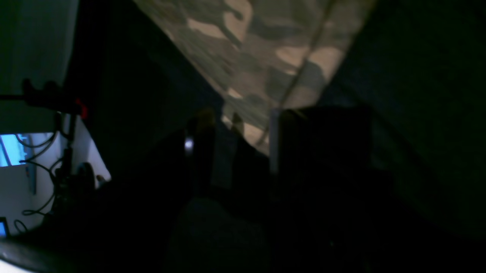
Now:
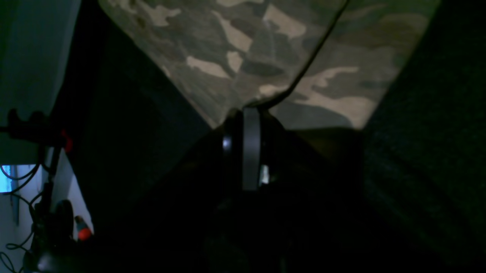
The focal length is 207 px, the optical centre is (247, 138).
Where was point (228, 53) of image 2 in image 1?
[224, 13]
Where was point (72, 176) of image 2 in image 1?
[90, 141]
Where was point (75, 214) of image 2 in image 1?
[95, 174]
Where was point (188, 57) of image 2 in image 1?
[189, 20]
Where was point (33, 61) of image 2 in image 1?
[42, 32]
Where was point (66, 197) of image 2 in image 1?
[86, 160]
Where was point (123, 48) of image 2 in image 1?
[127, 15]
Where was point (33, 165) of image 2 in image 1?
[50, 133]
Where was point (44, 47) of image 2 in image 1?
[51, 17]
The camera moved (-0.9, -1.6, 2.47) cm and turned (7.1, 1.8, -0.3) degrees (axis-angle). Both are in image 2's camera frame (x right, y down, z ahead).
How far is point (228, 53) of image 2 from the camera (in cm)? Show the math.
Same point in image 1: (224, 13)
Lens distortion: small
Corrected for the turn = (224, 13) rotated by (-7.1, -1.8, 0.3) degrees = (220, 45)
Shift in x = 220 - 228 = -8 px, too small to triangulate
Depth by eye ≈ 14.6 cm
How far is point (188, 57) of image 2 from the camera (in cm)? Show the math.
Same point in image 1: (189, 20)
Lens distortion: small
Corrected for the turn = (189, 20) rotated by (-7.1, -1.8, 0.3) degrees = (186, 51)
Shift in y = 51 - 57 = -6 px, too small to triangulate
Depth by eye ≈ 17.3 cm
